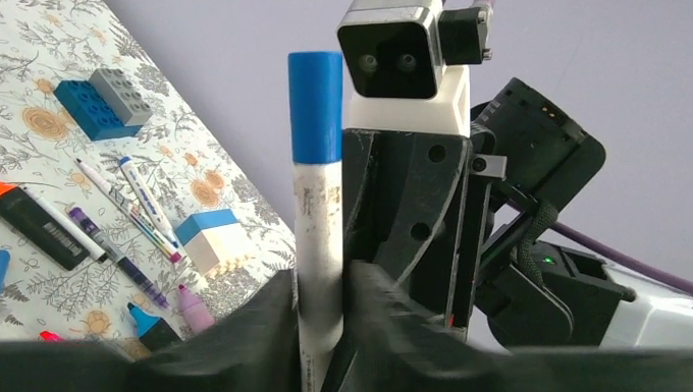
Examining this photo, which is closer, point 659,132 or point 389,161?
point 389,161

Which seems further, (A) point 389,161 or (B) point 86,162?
(B) point 86,162

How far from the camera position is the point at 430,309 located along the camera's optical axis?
7.43 inches

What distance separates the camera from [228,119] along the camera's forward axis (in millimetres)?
655

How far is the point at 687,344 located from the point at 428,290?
163 mm

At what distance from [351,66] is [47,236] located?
0.27 m

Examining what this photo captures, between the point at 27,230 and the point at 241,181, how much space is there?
31.7 centimetres

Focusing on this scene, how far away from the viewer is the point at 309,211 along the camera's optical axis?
12.8 cm

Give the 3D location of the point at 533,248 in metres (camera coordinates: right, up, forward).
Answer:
(0.118, -0.034, 0.279)

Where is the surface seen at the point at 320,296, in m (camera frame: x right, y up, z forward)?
(-0.008, -0.031, 0.133)

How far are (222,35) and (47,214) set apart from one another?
0.39 metres

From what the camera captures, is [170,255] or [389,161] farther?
[170,255]

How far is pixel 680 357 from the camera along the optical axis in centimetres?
3.4

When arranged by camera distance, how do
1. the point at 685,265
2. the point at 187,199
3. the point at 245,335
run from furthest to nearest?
1. the point at 685,265
2. the point at 187,199
3. the point at 245,335

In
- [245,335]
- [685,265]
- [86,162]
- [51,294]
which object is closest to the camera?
[245,335]

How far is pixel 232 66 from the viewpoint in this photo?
0.64 m

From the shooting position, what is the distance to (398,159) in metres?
0.20

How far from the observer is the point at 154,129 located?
532 millimetres

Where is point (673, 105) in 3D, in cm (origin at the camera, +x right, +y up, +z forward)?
(37.2, 10.3, 51.6)

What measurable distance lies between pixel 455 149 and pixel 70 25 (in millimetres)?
559

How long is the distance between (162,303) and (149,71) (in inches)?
14.76

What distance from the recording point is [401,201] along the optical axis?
0.19 meters

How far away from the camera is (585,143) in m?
0.24
